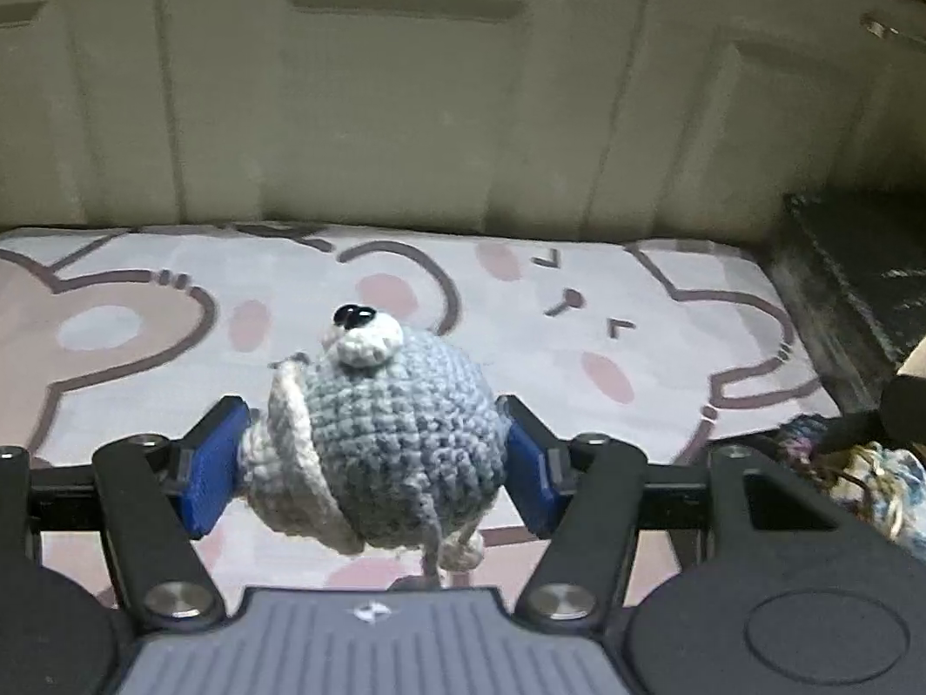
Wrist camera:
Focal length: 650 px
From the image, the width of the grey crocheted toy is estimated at 4.8cm.
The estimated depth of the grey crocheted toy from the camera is 11.5cm.
